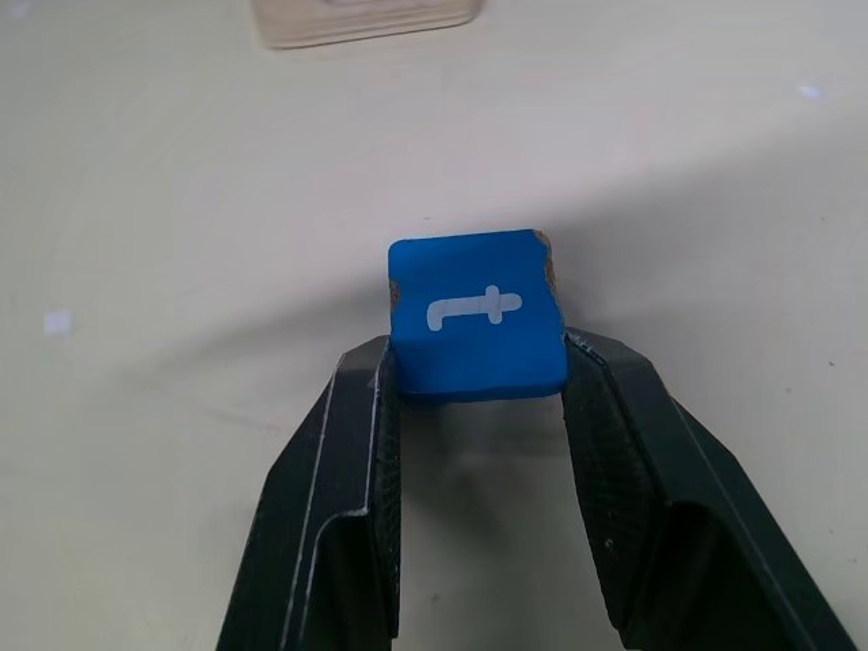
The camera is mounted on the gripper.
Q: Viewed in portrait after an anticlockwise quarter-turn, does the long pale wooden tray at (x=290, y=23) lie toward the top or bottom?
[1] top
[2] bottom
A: 2
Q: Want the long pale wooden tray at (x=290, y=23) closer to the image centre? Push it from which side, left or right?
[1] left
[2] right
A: 1
